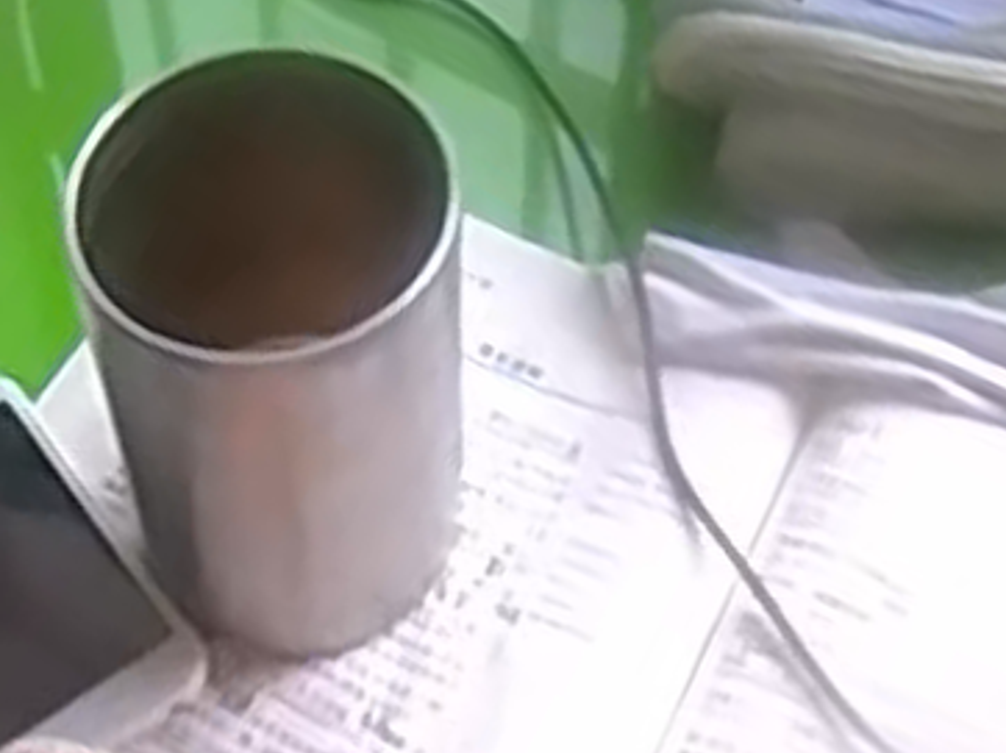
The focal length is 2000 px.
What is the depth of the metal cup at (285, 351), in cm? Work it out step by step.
Opposite edges: (260, 46), (273, 656)
Real size ≈ 15.3 cm
Size in pixels = √((273 − 260)² + (656 − 46)²) = 610 px
Distance = focal length × real size ÷ size in pixels = 2000 × 15.3 ÷ 610 = 50.2 cm
